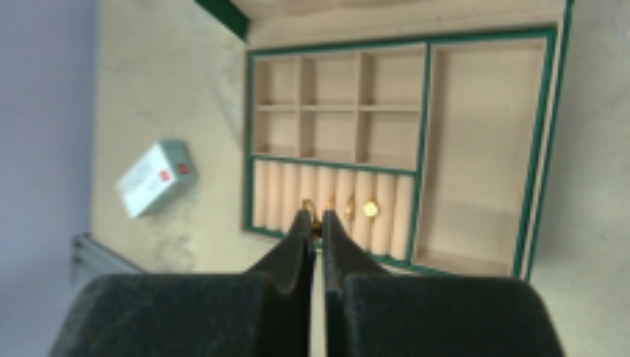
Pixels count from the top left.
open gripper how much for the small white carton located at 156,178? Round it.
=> 6 cm
